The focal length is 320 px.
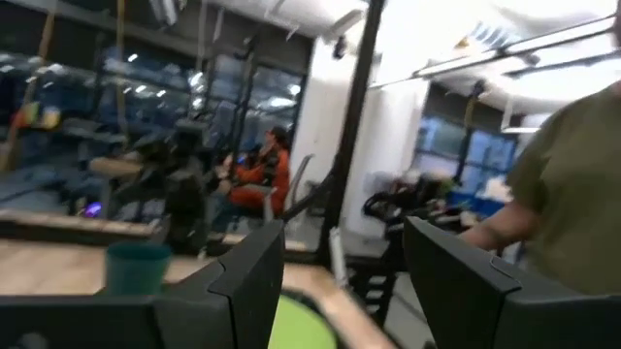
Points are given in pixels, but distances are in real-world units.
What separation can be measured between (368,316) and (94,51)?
13.990ft

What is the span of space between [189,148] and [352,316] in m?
0.460

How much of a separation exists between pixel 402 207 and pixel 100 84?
3949 mm

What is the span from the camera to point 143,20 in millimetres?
3766

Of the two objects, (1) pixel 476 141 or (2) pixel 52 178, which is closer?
(2) pixel 52 178

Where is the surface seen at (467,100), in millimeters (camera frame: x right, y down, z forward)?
(2471, -1245, 5023)

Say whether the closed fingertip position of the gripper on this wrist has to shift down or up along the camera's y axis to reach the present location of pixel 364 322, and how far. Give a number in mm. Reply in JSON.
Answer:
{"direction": "down", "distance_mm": 257}

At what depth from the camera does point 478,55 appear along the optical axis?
10.740 ft

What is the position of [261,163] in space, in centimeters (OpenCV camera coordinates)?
(-40.8, -11.3, 247.1)

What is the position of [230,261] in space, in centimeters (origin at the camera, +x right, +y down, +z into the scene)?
(-1.9, 1.9, 7.3)

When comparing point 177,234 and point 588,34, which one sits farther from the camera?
point 588,34

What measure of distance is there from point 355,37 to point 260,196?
3.577 metres

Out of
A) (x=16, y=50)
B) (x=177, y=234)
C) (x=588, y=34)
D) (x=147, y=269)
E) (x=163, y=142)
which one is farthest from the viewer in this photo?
(x=16, y=50)

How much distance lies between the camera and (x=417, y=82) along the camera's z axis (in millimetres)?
4532

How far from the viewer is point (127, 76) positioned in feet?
12.126

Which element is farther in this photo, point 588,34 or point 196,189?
point 588,34

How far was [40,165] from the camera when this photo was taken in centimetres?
332.6

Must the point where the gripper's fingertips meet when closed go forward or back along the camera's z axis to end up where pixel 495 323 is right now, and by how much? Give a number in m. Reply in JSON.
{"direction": "back", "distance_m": 0.050}

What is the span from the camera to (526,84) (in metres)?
4.405

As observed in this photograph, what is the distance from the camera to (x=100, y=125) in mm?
3407

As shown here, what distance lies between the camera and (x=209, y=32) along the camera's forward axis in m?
4.160

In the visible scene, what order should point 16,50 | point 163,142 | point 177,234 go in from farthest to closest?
point 16,50 > point 177,234 > point 163,142

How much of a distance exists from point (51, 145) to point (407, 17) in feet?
13.989

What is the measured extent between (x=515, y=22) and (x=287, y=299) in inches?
155.89

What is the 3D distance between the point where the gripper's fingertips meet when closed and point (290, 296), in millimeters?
554

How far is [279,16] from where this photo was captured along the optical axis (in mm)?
4623

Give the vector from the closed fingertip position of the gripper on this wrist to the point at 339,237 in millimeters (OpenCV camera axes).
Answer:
(57, 140, 719)
